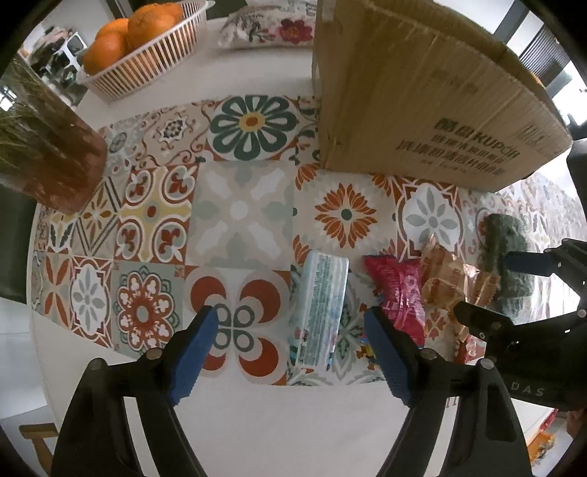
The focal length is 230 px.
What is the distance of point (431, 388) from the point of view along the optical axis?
0.176 feet

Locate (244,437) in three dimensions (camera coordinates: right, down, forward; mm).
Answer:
(-45, 182, 159)

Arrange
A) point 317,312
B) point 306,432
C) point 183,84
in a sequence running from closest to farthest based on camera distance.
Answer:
point 317,312 → point 306,432 → point 183,84

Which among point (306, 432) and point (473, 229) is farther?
point (473, 229)

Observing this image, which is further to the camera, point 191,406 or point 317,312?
point 191,406

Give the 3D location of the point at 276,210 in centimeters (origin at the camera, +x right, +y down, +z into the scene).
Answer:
(-1.2, -3.4, 19.1)

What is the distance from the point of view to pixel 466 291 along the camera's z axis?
144 millimetres

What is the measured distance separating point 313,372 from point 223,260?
0.123 metres

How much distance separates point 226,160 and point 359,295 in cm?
17.3

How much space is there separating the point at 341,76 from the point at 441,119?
0.070 m

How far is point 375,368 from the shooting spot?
17.1 cm

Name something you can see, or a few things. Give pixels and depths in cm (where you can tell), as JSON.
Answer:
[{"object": "floral tissue pouch", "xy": [267, 26]}, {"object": "pale blue tissue pack", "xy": [318, 308], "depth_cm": 12.9}, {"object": "cardboard box", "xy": [421, 95], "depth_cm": 8.8}]

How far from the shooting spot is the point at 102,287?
0.179 m

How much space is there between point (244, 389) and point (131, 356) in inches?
4.85

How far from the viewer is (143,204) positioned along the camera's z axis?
19.2 centimetres

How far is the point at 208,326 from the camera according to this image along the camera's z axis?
0.105 metres

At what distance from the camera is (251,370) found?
6.72 inches

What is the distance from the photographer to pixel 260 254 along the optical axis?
0.608ft
